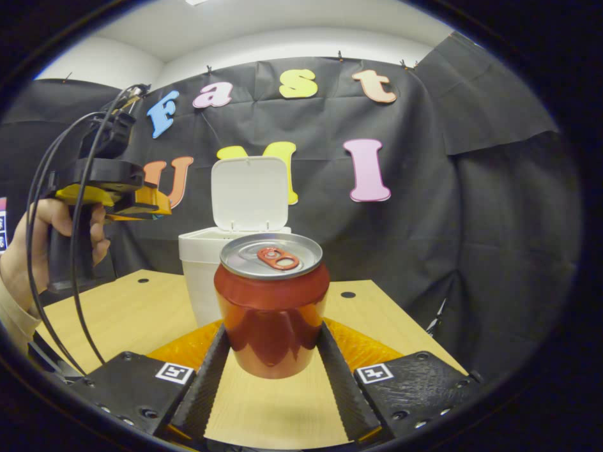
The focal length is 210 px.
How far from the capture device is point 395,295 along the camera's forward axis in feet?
2.639

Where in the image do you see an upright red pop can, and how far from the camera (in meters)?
[271,314], 0.083 meters

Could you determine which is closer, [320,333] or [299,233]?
[320,333]

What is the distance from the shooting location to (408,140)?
73.7cm

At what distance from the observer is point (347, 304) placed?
2.026ft

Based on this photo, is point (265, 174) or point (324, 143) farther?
point (324, 143)

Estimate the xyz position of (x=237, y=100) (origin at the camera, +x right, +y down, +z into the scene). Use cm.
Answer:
(-30.2, -73.6, 82.1)

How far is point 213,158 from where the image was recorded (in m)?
0.825

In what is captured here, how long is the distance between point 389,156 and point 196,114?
97.6cm

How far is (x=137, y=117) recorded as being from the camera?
810mm

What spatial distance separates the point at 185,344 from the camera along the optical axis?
0.274ft

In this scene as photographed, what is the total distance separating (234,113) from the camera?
82.1 cm

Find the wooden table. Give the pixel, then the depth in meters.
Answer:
(133, 314), 0.411 meters

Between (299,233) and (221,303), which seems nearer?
(221,303)

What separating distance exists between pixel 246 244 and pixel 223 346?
76 mm

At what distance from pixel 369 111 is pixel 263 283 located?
97.7cm

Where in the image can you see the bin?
(198, 249)

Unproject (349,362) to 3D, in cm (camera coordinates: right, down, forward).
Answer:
(2.6, 7.5, 7.7)

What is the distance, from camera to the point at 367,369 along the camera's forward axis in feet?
0.206

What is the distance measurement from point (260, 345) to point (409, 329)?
20.21 inches
